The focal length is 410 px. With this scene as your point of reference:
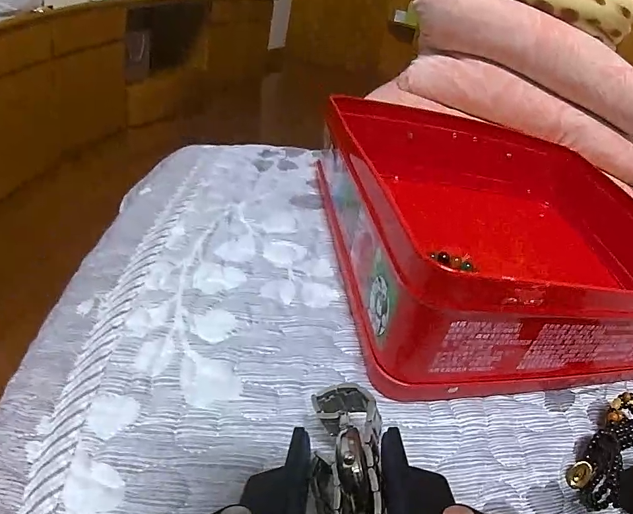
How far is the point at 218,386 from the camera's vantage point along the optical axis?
0.15 metres

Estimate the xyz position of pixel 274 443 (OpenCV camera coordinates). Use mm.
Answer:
(-16, 68, 138)

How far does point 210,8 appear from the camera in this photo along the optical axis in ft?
5.82

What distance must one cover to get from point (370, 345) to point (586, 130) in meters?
0.90

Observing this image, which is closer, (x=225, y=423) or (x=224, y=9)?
(x=225, y=423)

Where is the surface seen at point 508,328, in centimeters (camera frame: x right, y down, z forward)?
(7.2, 2.5, 13.8)

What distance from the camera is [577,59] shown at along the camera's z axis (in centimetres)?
67.6

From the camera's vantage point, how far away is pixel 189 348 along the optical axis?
168mm

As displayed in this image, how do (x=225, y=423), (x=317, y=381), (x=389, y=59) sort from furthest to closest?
(x=389, y=59) > (x=317, y=381) > (x=225, y=423)

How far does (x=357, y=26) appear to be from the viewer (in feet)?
10.74

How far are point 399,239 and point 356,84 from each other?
310.0 centimetres

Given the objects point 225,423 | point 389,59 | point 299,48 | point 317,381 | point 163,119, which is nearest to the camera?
point 225,423

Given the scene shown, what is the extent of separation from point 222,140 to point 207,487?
1666mm

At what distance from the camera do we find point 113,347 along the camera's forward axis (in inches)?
6.37

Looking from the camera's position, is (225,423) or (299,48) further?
(299,48)

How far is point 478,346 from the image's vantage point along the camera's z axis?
14.2cm

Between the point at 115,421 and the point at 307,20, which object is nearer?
the point at 115,421

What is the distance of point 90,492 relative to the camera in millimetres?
108

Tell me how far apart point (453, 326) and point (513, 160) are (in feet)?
0.91

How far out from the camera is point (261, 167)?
0.33 metres

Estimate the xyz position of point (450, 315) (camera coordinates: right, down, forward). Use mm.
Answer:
(45, 19, 130)

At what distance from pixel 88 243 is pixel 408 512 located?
114.8cm

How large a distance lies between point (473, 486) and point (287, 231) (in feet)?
0.59
